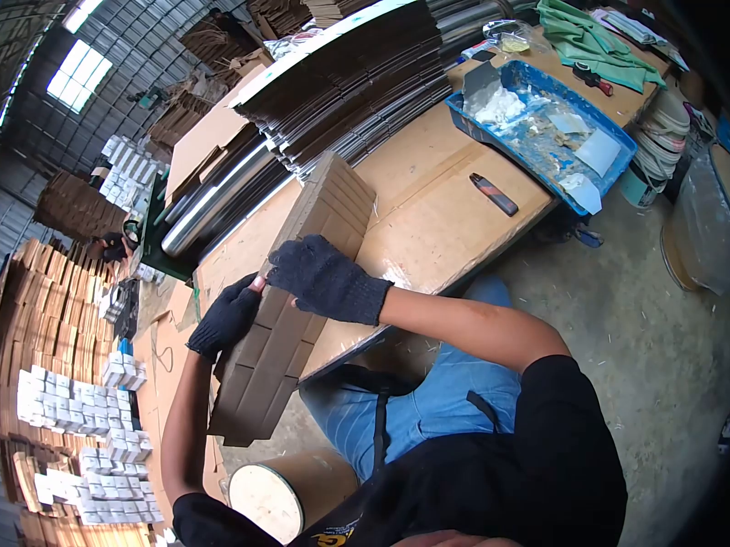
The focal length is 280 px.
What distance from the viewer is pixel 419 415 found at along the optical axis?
540 millimetres

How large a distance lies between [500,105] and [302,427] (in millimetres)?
1528

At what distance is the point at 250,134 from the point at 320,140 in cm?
20.3

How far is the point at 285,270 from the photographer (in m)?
0.38

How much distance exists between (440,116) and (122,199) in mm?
3910

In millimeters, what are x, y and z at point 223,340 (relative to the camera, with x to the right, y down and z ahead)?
(-202, 97, 360)

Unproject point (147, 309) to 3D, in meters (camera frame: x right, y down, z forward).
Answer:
(-2.440, 0.402, 2.447)

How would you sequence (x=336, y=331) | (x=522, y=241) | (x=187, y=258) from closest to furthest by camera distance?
(x=336, y=331), (x=187, y=258), (x=522, y=241)

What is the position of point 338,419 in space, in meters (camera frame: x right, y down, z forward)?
(-0.058, 0.356, 0.619)

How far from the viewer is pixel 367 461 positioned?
1.718 ft

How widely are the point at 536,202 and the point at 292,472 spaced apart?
1.04 meters

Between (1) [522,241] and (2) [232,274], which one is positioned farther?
(1) [522,241]

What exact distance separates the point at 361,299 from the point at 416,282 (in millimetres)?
140

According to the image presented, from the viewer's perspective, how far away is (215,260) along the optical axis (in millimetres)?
736

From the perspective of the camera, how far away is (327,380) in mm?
753

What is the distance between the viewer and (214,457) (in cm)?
134.1

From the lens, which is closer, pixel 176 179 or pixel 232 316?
pixel 232 316

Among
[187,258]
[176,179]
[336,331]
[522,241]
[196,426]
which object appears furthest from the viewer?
[522,241]

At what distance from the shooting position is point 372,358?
4.141 ft

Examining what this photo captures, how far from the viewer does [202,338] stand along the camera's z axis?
0.34 metres

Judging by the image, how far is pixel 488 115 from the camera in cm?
50.2

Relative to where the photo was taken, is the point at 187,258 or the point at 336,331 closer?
the point at 336,331

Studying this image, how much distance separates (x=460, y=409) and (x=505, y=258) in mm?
921
